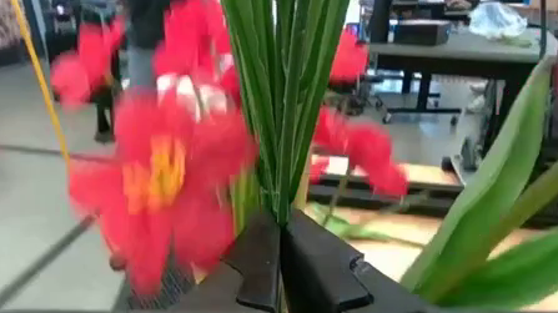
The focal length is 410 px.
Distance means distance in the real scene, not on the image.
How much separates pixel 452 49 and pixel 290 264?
3.516 ft

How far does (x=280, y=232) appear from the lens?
0.299ft

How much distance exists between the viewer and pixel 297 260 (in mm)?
85

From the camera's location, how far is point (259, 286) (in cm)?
6.5

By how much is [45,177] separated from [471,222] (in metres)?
2.841

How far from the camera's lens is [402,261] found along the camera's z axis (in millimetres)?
484

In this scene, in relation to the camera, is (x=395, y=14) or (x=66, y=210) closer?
(x=395, y=14)

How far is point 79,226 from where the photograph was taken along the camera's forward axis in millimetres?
2013

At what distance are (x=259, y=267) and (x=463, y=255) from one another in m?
0.086

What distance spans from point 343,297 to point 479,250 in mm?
86

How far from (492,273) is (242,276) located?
3.72 inches

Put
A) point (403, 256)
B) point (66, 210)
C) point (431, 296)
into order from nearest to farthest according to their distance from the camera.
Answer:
1. point (431, 296)
2. point (403, 256)
3. point (66, 210)

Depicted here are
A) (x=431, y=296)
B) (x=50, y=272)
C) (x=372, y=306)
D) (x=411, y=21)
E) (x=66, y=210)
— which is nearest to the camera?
(x=372, y=306)

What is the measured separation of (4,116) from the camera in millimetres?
3550

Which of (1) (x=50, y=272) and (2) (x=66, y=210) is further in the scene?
(2) (x=66, y=210)

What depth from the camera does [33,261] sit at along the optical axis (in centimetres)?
173.6

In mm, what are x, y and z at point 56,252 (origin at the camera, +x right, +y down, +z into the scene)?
(-1042, 450, 1794)

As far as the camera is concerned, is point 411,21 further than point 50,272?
No

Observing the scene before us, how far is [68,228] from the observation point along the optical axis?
1.987m

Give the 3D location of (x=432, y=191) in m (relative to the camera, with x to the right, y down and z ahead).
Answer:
(0.225, 0.052, 0.617)

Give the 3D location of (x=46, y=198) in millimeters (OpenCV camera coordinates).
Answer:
(-1371, 250, 2261)

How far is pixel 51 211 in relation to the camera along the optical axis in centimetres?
213.4

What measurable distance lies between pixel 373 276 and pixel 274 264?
0.017 metres
